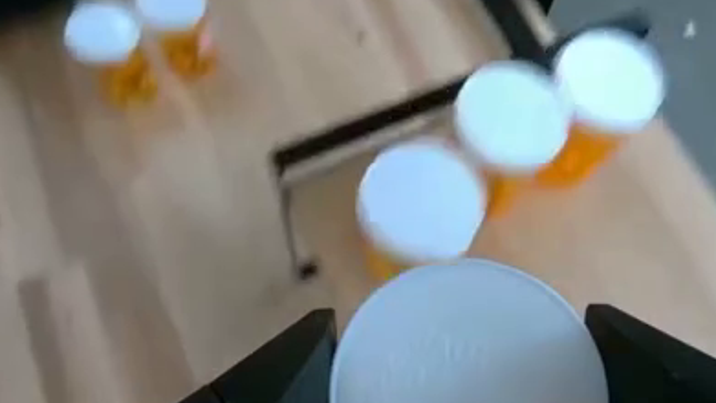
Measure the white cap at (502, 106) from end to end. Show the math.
Real size ≈ 4.4 cm
Edge pixels: (476, 70), (545, 163)
Size in the image = sqrt((545 - 476)^2 + (163 - 70)^2) = 116 px
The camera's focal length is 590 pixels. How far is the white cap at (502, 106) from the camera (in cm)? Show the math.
Depth = focal length * real size / size in the image = 590 * 4.4 / 116 = 22.4 cm
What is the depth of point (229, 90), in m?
0.454
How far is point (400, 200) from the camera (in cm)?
20.8
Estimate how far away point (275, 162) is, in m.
0.255
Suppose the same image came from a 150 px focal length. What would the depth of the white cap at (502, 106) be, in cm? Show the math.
Depth = focal length * real size / size in the image = 150 * 4.4 / 116 = 5.7 cm
